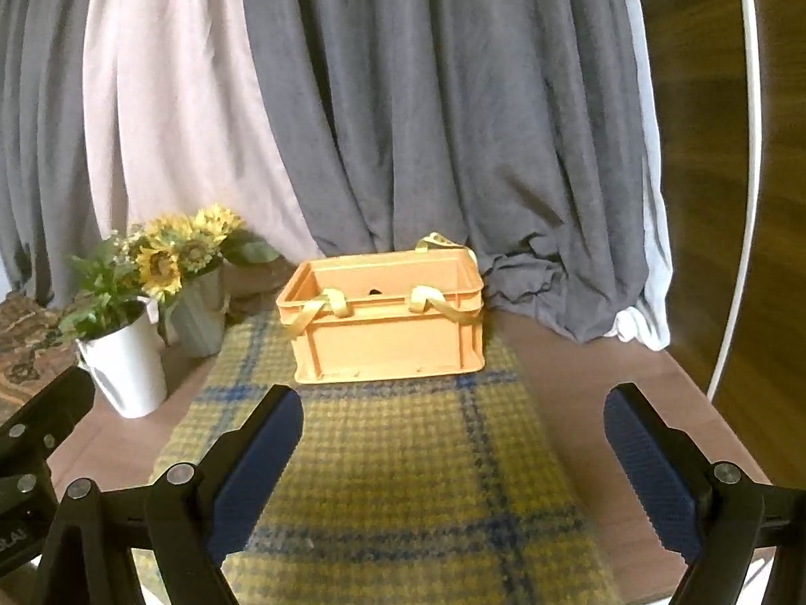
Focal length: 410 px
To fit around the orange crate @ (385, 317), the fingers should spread 28 cm.
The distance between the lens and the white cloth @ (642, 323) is 65 cm.
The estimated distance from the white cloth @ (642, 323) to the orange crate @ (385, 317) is 43 cm.
